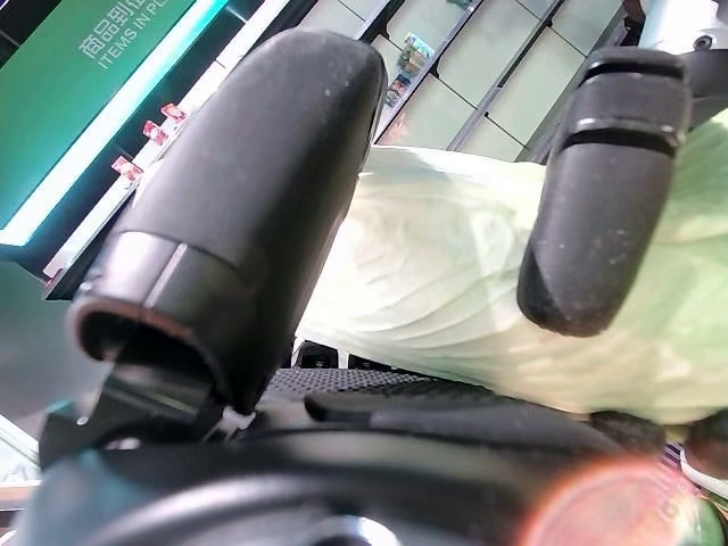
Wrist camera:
Input: distance from camera to the spot at (121,389)? In cm, please.
Output: ~5.0 cm
